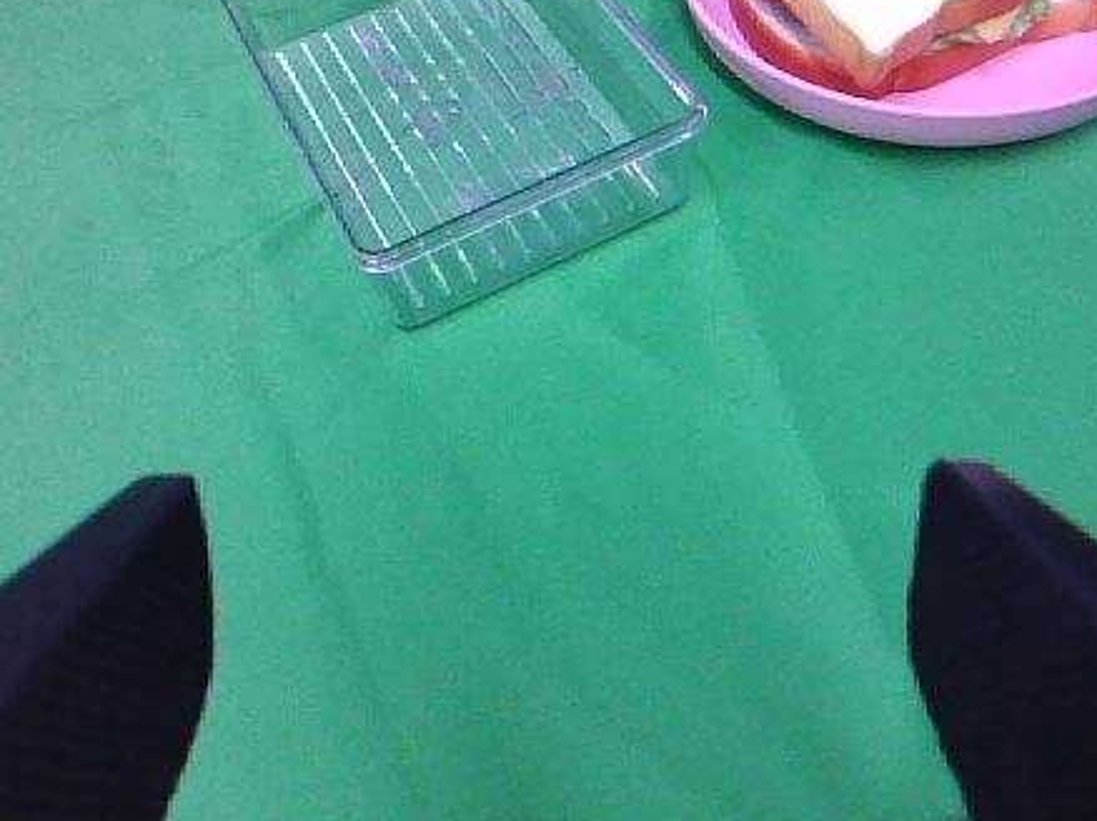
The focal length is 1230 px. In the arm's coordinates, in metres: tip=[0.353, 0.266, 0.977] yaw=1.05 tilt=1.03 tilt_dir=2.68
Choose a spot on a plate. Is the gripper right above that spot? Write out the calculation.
Plate: at (1048, 86)
Where the gripper would land: below the image
Offset right in the image ≈ 0.173 m
Offset up in the image ≈ 0.293 m
Image right, in the arm's axes = (cos(yaw), sin(yaw)) = (cos(1.05), sin(1.05)) = (0.498, 0.867)
Image up, in the arm's axes = (-sin(yaw), cos(yaw)) = (-0.867, 0.498)
Move = offset right × image right + offset up × image up = 0.173 × (0.498, 0.867) + 0.293 × (-0.867, 0.498) = (-0.168, 0.296) m
Goal = tip + move = (0.353, 0.266) + (-0.168, 0.296) = (0.185, 0.562) m
Distance to move = √((-0.168)² + 0.296²) = 0.340 m
Lined up (within 0.02 m)? 0.340 ≥ 0.02, so no
